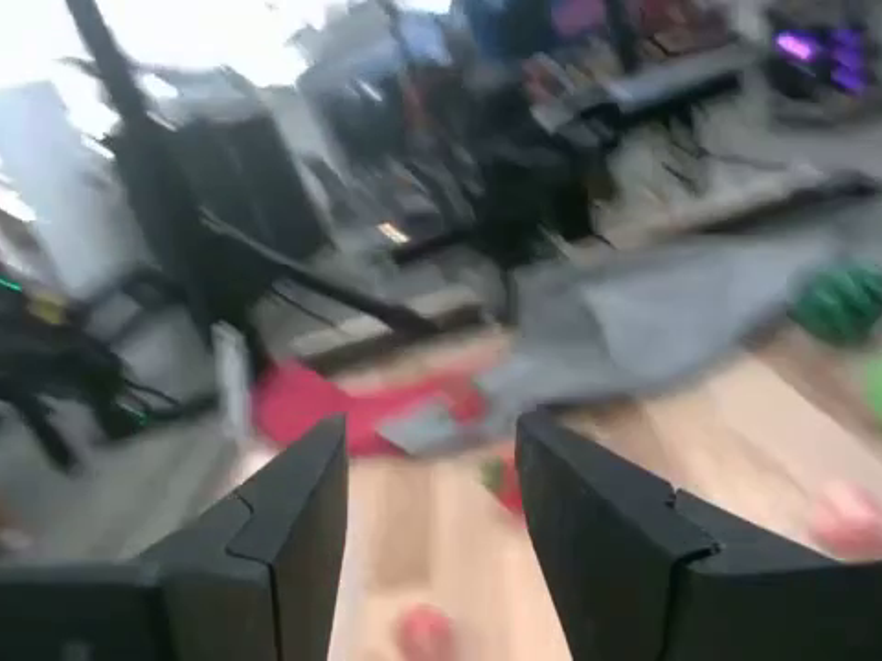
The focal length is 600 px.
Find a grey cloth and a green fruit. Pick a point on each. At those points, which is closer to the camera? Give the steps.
Grey cloth: at (629, 322), depth ≈ 52.9 cm
Green fruit: at (842, 305), depth ≈ 40.3 cm
Compare the depths: 40.3 < 52.9
Closer: green fruit
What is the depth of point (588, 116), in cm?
53.9
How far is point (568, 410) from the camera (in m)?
0.492
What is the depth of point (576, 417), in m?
0.478
